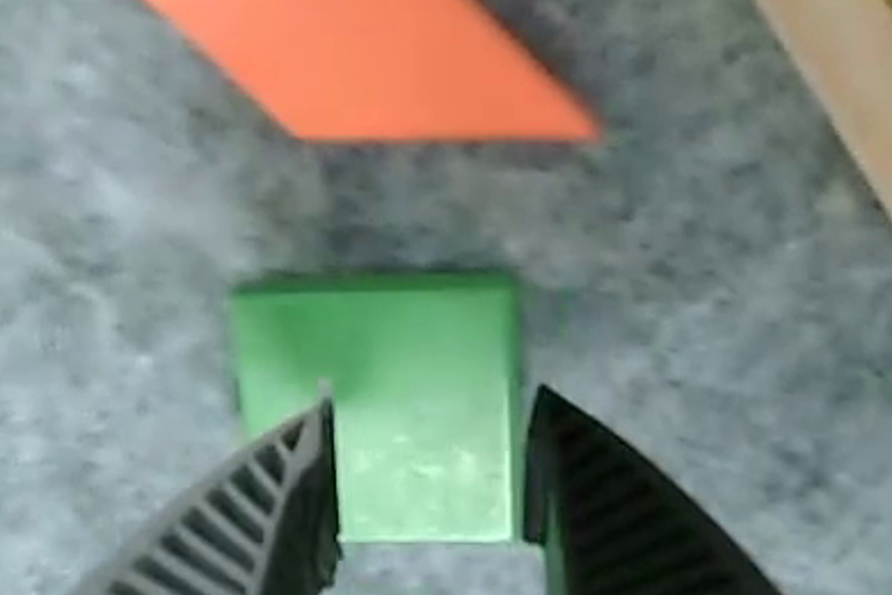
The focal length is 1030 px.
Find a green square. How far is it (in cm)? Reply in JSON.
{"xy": [412, 351], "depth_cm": 12.5}
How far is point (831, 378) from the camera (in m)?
0.132
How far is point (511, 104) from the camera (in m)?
0.115
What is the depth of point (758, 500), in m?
0.139
